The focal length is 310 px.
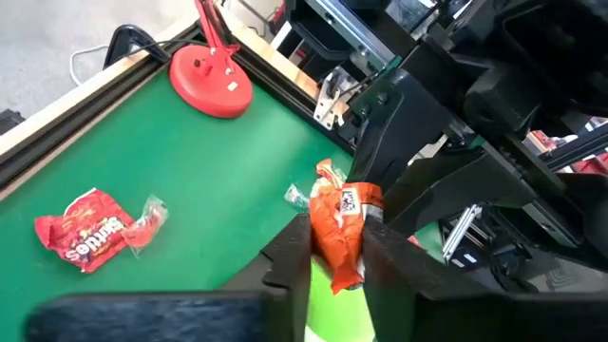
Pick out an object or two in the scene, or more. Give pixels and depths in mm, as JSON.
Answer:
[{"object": "orange-wrapped candy", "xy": [343, 228], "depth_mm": 95}]

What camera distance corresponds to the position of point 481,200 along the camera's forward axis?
0.12 meters

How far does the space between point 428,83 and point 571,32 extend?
0.04 metres

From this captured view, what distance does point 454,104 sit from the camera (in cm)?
12.5

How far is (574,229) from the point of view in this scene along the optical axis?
0.447ft

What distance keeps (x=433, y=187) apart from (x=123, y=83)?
1.477 feet

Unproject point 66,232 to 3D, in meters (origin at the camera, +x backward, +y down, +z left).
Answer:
(-0.296, 0.057, 0.233)

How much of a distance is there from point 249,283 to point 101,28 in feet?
6.39

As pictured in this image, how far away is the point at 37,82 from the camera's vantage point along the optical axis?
1.20m

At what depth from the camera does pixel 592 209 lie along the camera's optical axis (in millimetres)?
123

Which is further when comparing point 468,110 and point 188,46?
point 188,46

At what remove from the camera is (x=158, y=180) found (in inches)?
15.61

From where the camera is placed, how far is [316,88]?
0.78 metres

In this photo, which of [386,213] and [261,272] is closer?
[261,272]

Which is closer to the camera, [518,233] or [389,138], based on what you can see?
[389,138]

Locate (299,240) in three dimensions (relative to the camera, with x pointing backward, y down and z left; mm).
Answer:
(-82, 18, 2)

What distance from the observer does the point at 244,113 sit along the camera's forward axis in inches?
22.33
